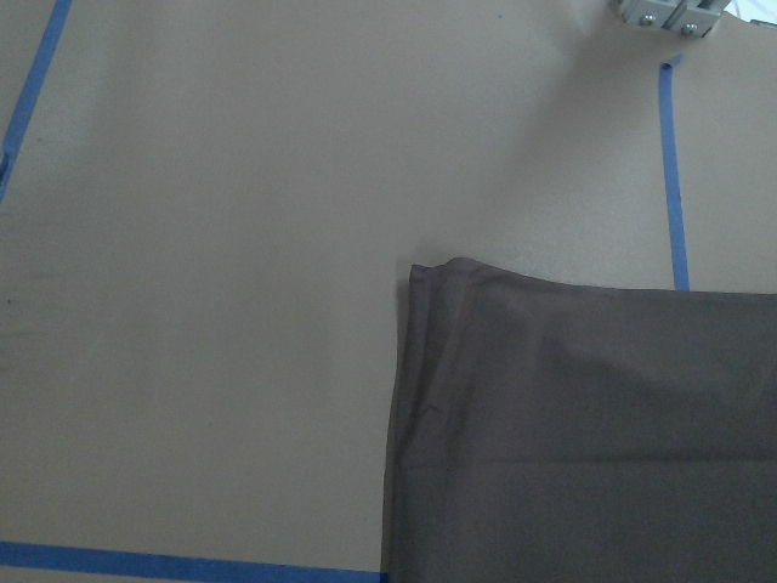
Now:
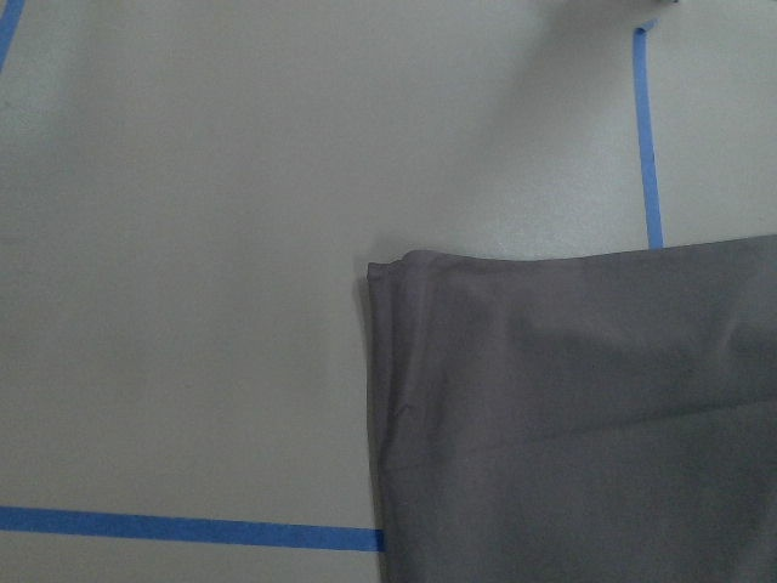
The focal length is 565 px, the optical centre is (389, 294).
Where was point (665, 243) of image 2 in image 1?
[692, 284]
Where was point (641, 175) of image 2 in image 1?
[667, 213]
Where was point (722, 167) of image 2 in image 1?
[750, 204]
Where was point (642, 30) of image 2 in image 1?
[669, 66]
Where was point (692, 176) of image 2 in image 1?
[719, 214]
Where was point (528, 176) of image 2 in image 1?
[553, 214]
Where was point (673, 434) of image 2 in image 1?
[699, 480]
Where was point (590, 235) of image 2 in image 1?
[615, 273]
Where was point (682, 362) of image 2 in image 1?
[709, 406]
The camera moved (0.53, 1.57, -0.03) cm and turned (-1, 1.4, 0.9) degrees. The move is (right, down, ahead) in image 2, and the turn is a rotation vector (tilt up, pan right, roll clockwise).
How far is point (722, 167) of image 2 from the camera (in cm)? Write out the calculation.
Match in image 1: (750, 204)
Lens distortion: small
Corrected for the turn = (750, 204) rotated by (1, -1.4, -0.9) degrees = (730, 190)
Parallax in y = 190 - 167 = 23 px
Pixels from centre = 190 - 294 = -104 px
Depth = (focal length × move down - pixels from centre × move ahead) / parallax = (565 × 1.57 - (-104) × (-0.03)) / 23 = (887.05 - 3.12) / 23 = 883.93 / 23 = 38.4 cm
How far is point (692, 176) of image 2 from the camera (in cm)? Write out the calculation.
Match in image 1: (719, 214)
Lens distortion: small
Corrected for the turn = (719, 214) rotated by (1, -1.4, -0.9) degrees = (700, 200)
Parallax in y = 200 - 176 = 24 px
Pixels from centre = 200 - 294 = -94 px
Depth = (focal length × move down - pixels from centre × move ahead) / parallax = (565 × 1.57 - (-94) × (-0.03)) / 24 = (887.05 - 2.82) / 24 = 884.23 / 24 = 36.8 cm
